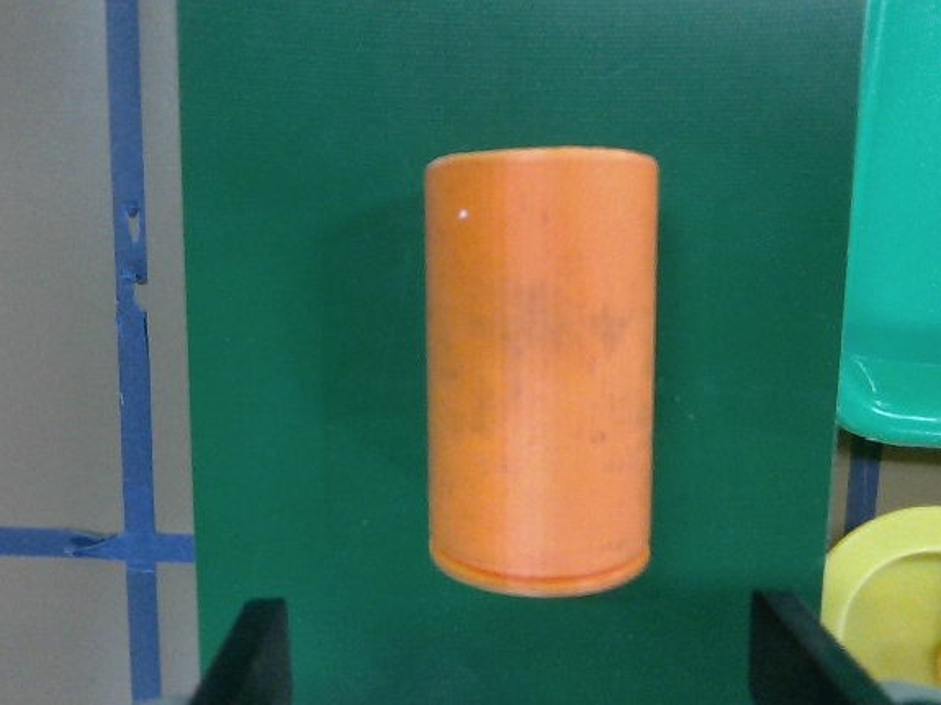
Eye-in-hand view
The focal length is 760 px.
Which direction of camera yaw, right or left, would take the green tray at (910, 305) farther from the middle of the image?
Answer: Left.
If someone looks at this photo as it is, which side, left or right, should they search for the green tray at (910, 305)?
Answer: Right.
